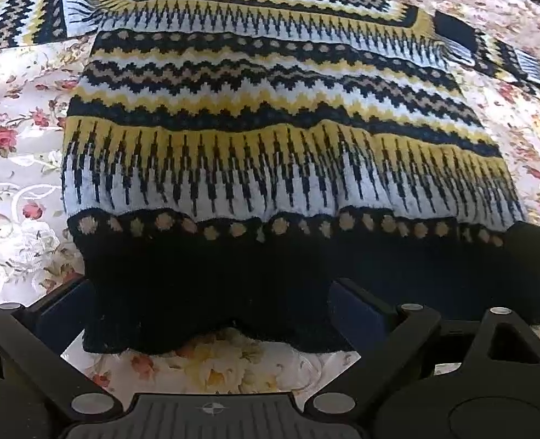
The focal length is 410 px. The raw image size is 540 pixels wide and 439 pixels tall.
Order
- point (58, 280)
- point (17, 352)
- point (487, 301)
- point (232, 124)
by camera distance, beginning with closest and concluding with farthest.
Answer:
point (17, 352)
point (58, 280)
point (487, 301)
point (232, 124)

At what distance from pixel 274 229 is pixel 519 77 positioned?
16.97 inches

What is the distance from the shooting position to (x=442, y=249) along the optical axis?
248 mm

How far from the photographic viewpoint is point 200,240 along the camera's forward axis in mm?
221

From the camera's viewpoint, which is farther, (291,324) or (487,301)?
(487,301)

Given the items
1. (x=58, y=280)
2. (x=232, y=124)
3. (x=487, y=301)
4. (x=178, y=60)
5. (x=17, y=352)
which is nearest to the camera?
(x=17, y=352)

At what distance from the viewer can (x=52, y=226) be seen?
20.2 centimetres

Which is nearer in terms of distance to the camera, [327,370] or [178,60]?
[327,370]

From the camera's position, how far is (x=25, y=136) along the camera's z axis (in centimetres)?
23.2

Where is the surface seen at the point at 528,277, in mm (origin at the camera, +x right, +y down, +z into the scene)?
(180, 42, 240)

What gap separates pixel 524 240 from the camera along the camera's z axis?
25.3 cm

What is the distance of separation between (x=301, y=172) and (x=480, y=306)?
0.481 ft

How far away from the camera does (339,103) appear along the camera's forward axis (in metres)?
0.317

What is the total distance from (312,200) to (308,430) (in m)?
0.202

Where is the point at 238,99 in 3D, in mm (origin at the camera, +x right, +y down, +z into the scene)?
(-23, -93, 306)

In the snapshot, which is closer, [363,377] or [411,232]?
[363,377]

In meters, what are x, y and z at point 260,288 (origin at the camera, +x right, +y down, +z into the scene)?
(-0.005, 0.036, 0.212)

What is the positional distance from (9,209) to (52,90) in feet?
0.393

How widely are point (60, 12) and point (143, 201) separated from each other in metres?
0.280

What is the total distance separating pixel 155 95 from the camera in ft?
0.956

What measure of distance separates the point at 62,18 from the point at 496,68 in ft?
1.698

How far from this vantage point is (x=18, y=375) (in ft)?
0.216

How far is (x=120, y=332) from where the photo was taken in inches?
7.08
